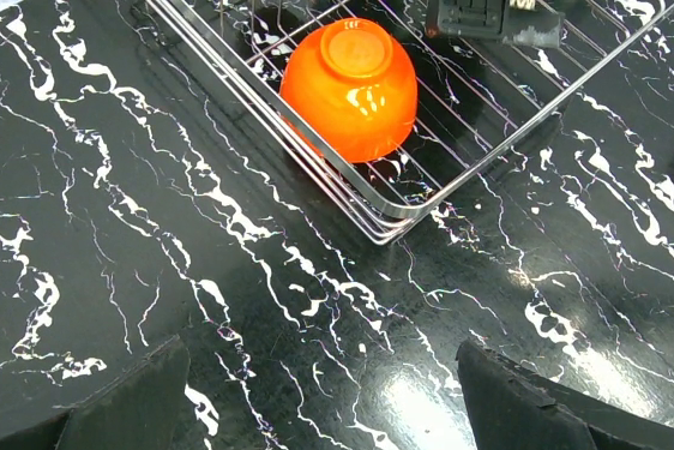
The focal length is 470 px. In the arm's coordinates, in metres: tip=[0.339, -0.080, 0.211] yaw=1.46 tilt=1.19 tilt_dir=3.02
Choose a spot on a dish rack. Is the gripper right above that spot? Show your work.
Dish rack: pixel (487, 93)
Going straight down, the gripper lands at: (317, 406)
Gap right in the image ≈ 0.149 m
Gap up in the image ≈ 0.279 m
Image right, in the arm's axes = (cos(yaw), sin(yaw)) = (cos(1.46), sin(1.46)) = (0.111, 0.994)
Image up, in the arm's axes = (-sin(yaw), cos(yaw)) = (-0.994, 0.111)
Move = gap right × image right + gap up × image up = 0.149 × (0.111, 0.994) + 0.279 × (-0.994, 0.111) = (-0.261, 0.179) m
Goal = tip + move = (0.339, -0.080) + (-0.261, 0.179) = (0.078, 0.099) m
Distance to move = √((-0.261)² + 0.179²) = 0.316 m
Lined up (within 0.02 m)? 0.316 ≥ 0.02, so no
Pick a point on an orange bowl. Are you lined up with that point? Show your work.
Orange bowl: pixel (348, 83)
Going straight down, the gripper lands at: (317, 406)
Gap right in the image ≈ 0.016 m
Gap up in the image ≈ 0.209 m
Image right, in the arm's axes = (cos(yaw), sin(yaw)) = (cos(1.46), sin(1.46)) = (0.111, 0.994)
Image up, in the arm's axes = (-sin(yaw), cos(yaw)) = (-0.994, 0.111)
Move = gap right × image right + gap up × image up = 0.016 × (0.111, 0.994) + 0.209 × (-0.994, 0.111) = (-0.206, 0.039) m
Goal = tip + move = (0.339, -0.080) + (-0.206, 0.039) = (0.133, -0.041) m
Distance to move = √((-0.206)² + 0.039²) = 0.210 m
Lined up (within 0.02 m)? 0.210 ≥ 0.02, so no
